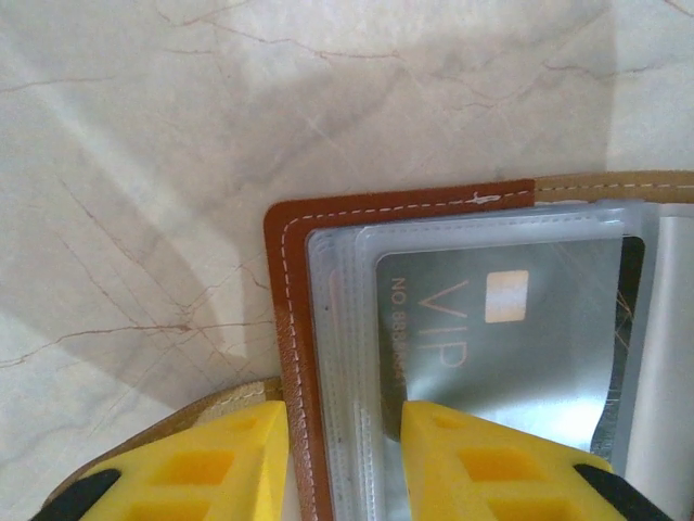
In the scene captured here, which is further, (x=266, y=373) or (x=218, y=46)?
(x=266, y=373)

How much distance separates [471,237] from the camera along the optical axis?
86 mm

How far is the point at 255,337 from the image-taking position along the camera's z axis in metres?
0.096

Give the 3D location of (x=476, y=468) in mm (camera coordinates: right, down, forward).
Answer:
(23, 34, 70)

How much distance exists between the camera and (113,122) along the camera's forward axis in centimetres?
7.9

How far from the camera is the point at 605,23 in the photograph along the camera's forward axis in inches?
3.32

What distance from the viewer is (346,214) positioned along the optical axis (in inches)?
3.42

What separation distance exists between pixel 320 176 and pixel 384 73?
0.023 m

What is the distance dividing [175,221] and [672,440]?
13.6 centimetres

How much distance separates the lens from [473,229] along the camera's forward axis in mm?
85

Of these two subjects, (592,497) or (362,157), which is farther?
(362,157)

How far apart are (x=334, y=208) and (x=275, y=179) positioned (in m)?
0.013

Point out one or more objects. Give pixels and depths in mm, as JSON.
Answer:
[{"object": "small brown leather card holder", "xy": [284, 294], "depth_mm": 91}]

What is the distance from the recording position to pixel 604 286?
0.298 ft

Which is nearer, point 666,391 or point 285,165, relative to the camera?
point 285,165

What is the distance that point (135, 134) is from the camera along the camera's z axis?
0.081 m

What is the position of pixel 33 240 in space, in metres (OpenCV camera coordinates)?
(-0.062, -0.004, 0.084)

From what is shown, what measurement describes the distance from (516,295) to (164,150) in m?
0.077
